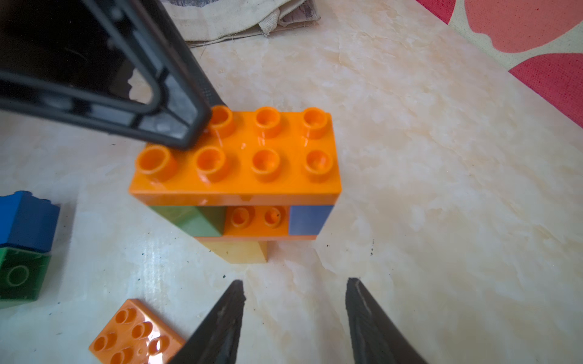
I want to know how far the spot at pixel (x=435, y=100) is from the camera. Use inches.
11.5

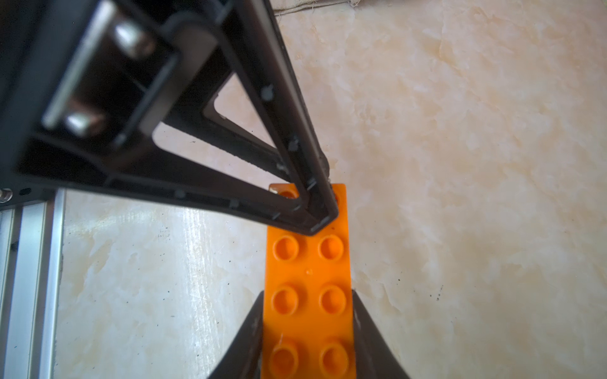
I want to know how far the spot at pixel (x=66, y=254) is from the camera. Use inches.
8.1

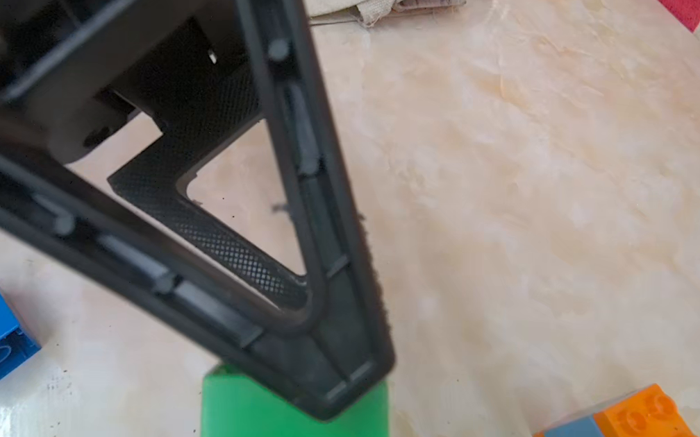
I want to know how far the spot at pixel (x=698, y=150) is from the camera. Use inches.
17.0

